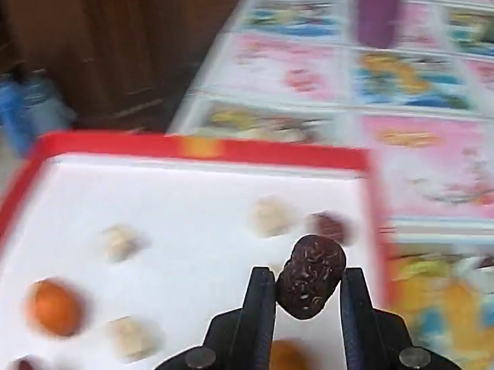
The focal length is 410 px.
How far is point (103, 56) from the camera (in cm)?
135.8
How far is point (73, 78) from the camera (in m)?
1.403
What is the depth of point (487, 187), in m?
0.321
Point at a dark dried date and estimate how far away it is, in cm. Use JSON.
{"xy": [313, 270], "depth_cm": 11.8}
